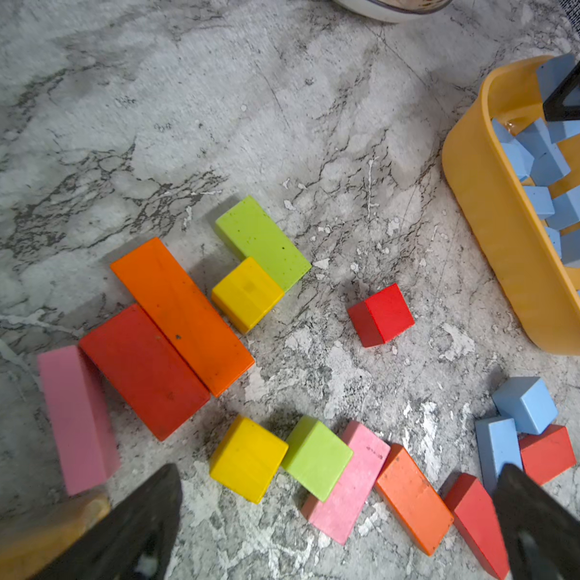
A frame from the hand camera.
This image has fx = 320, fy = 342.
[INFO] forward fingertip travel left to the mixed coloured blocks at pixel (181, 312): 0.092 m
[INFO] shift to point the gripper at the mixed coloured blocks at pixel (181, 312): Left by 0.083 m, up by 0.000 m
